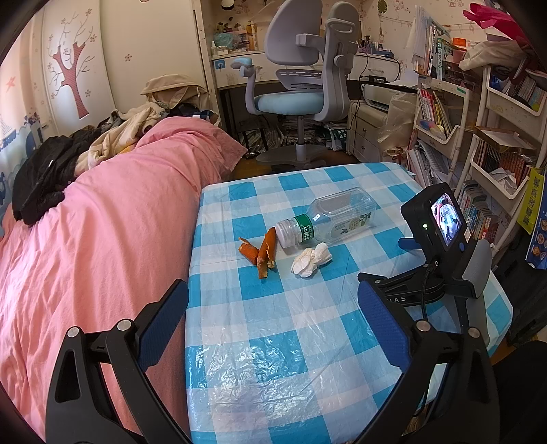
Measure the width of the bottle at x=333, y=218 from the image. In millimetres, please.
I'd put it at 69 millimetres.
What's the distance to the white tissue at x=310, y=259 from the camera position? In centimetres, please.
Somewhere near 27.2 centimetres.
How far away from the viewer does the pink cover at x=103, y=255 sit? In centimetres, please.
I'd estimate 25.5 centimetres.
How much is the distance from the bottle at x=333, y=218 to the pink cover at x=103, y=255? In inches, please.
Looks like 14.2 inches.
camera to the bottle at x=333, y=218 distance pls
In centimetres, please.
28.6 centimetres or so.
